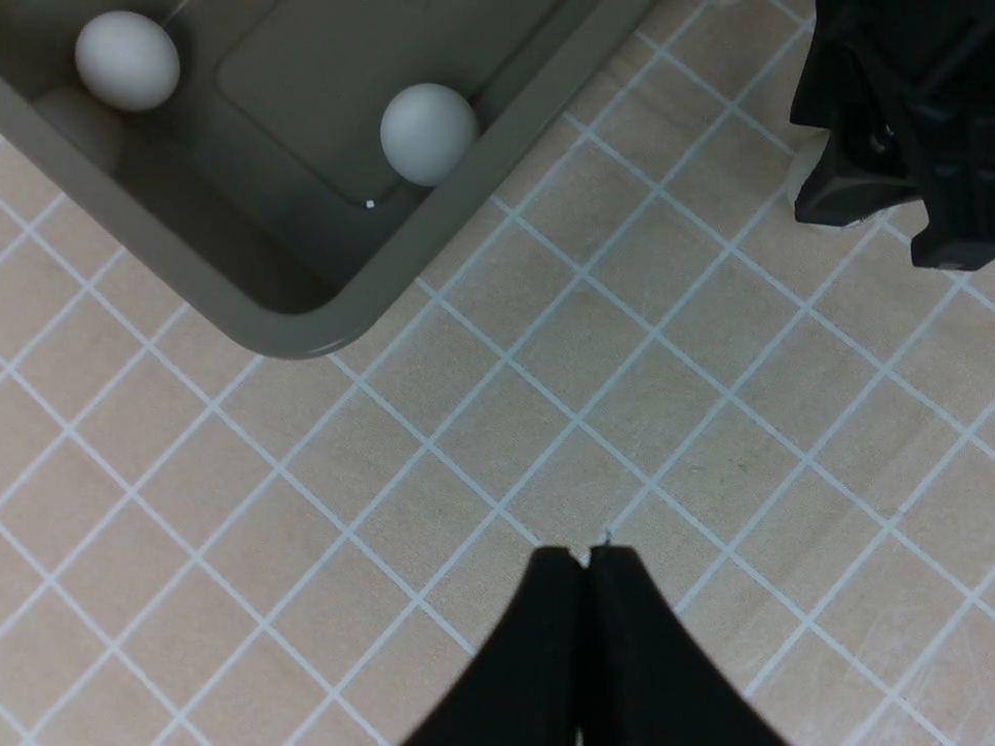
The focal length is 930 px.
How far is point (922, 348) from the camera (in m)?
0.372
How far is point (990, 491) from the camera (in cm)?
36.1
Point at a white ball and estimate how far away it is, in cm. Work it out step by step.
Location: (428, 125)
Edge pixels: (393, 168), (457, 93)
Span in pixels = sqrt((457 - 393)^2 + (168 - 93)^2) = 99 px
Real span: about 3.9 cm
Distance from the camera = focal length * real span / span in pixels = 930 * 3.9 / 99 = 36.6 cm
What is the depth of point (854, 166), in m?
0.284
